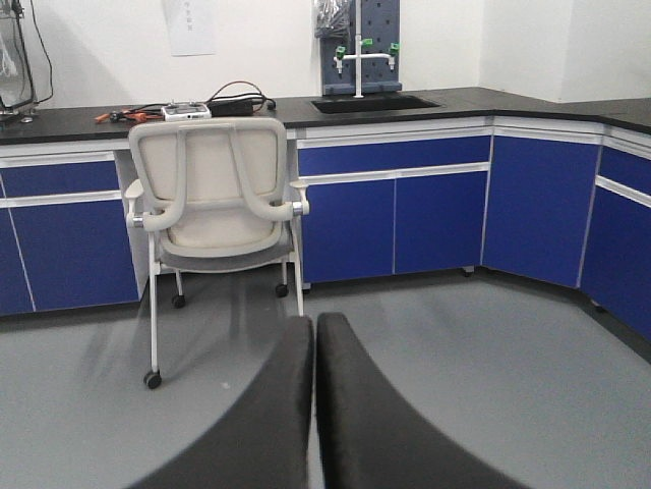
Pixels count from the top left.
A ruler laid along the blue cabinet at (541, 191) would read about 56.0 centimeters.
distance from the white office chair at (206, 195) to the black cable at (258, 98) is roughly 73.8 centimeters
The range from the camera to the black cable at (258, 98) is 203.5 centimeters.
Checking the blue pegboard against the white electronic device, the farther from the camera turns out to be the blue pegboard.
